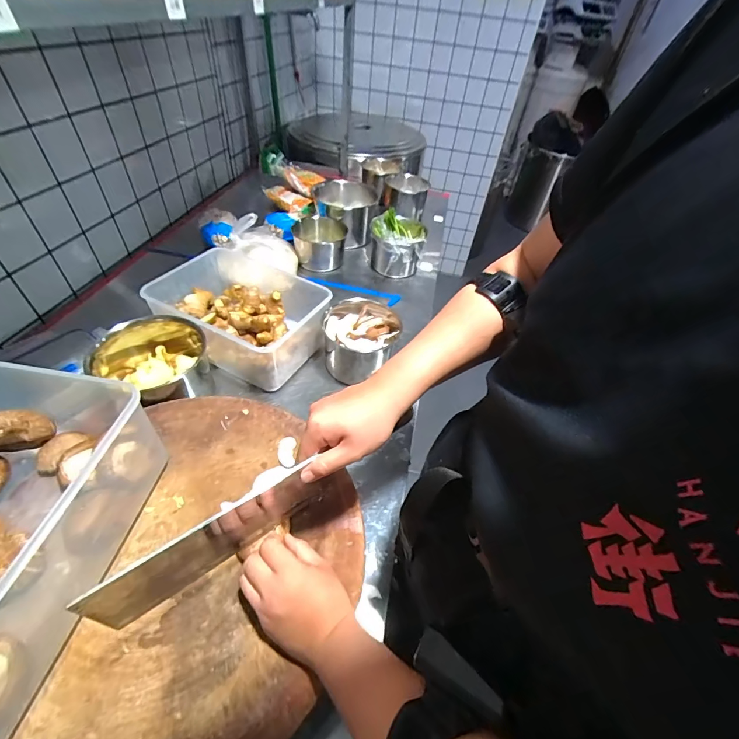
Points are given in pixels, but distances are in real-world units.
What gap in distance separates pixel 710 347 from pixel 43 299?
108.0 cm

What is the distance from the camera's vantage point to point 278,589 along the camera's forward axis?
0.351 meters

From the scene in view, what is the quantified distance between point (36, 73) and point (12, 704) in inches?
38.32

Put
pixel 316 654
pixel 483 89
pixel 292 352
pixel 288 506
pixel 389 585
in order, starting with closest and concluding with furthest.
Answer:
pixel 316 654 → pixel 288 506 → pixel 389 585 → pixel 292 352 → pixel 483 89

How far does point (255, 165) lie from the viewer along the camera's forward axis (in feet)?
4.866

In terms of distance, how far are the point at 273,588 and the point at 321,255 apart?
78.5cm

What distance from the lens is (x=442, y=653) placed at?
0.889ft

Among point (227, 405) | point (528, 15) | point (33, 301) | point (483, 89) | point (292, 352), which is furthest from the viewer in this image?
point (483, 89)

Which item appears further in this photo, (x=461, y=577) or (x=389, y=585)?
(x=389, y=585)

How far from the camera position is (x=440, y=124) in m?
1.890

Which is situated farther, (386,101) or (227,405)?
(386,101)

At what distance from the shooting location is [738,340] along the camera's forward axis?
0.142 meters

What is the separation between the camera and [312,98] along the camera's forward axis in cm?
185.0

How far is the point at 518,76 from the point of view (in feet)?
5.586

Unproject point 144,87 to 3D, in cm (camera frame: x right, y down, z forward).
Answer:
(-57.1, -71.4, 91.9)

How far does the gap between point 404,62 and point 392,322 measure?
1704mm

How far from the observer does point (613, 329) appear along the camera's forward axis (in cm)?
19.7

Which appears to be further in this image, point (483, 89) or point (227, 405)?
point (483, 89)

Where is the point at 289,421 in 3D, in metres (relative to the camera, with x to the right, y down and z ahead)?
(-0.122, 0.080, 0.557)

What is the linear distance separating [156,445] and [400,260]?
2.300ft

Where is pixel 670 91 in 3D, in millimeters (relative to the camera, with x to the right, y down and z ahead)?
(164, -152, 198)

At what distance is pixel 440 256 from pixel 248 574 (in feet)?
7.194

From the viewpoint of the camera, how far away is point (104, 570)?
0.407 m
